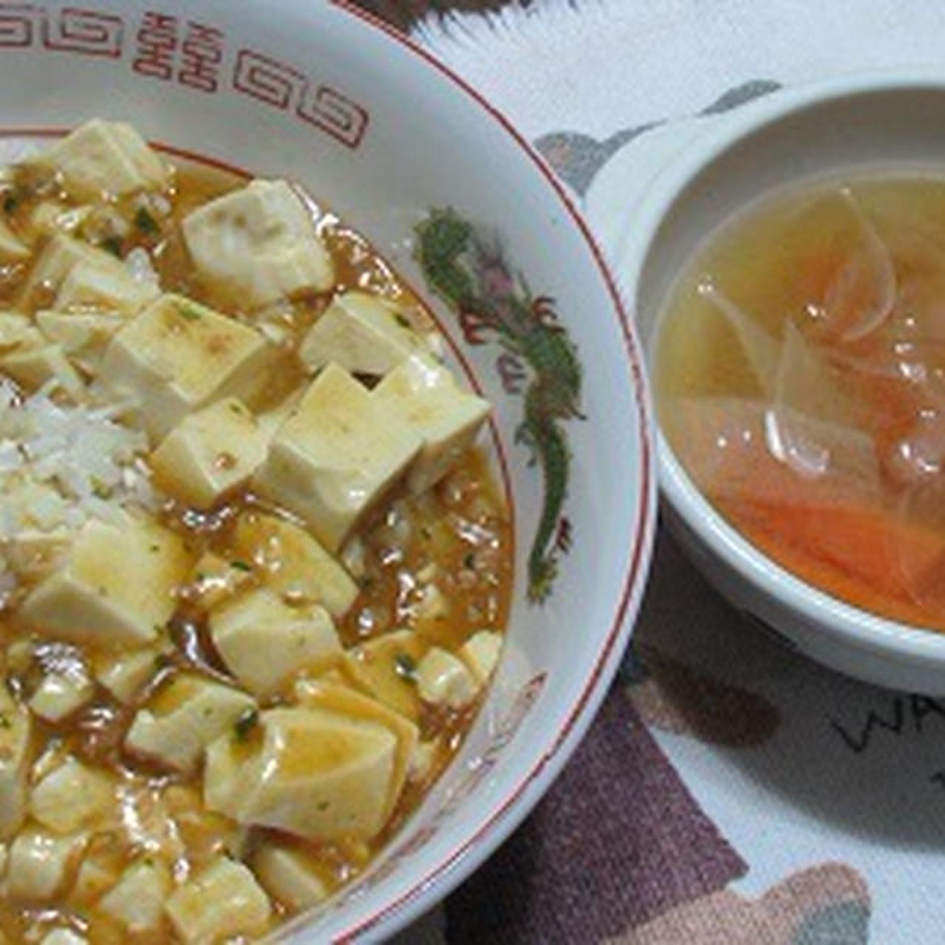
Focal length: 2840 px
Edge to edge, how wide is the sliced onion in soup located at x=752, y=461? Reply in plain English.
17 mm

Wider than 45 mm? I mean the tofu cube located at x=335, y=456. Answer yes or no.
no

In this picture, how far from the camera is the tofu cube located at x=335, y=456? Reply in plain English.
Estimated at 470 mm.

